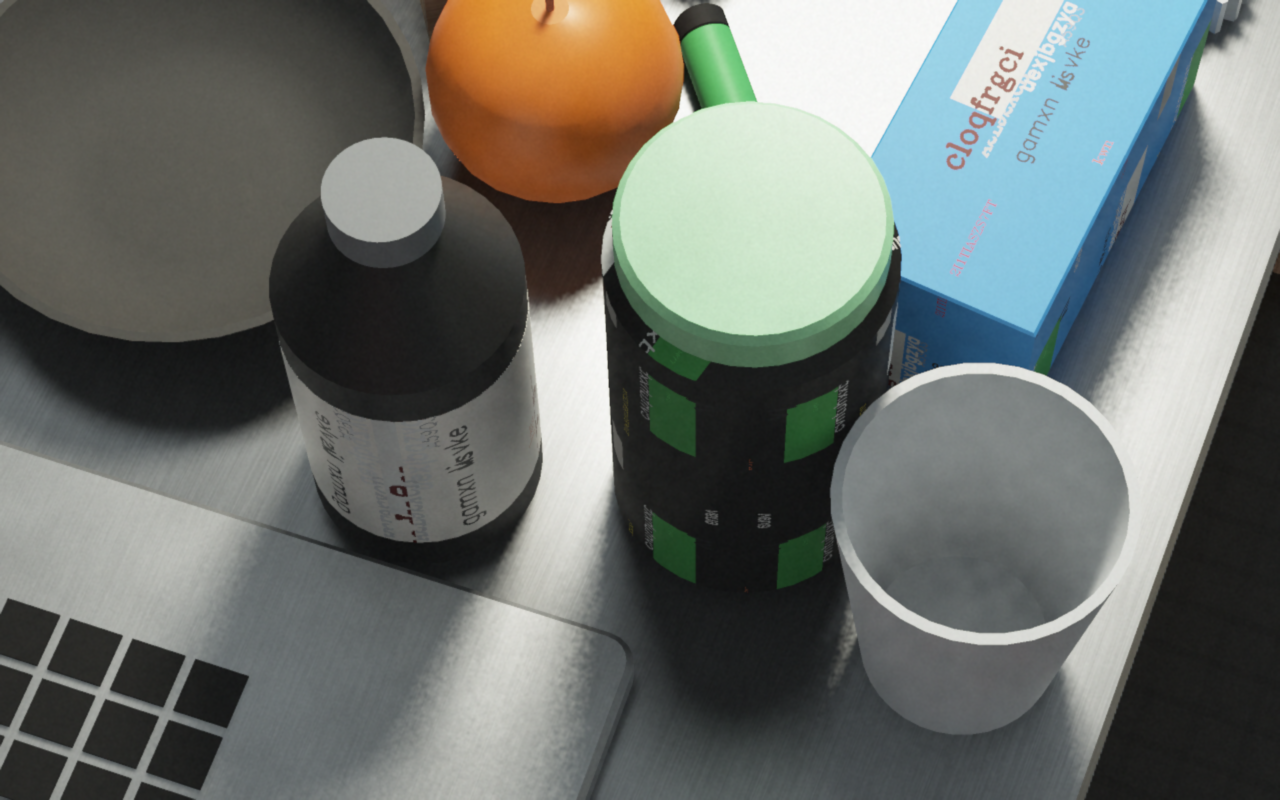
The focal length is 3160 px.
The distance from the camera to the point at 210,478 is 918 mm.
Along the camera's viewing axis, the jar seen at 744,337 is 765 mm out.
The distance from the camera to the point at 347,741 is 868 mm.
The camera depth at the box seen at 1025,167 is 885 mm.
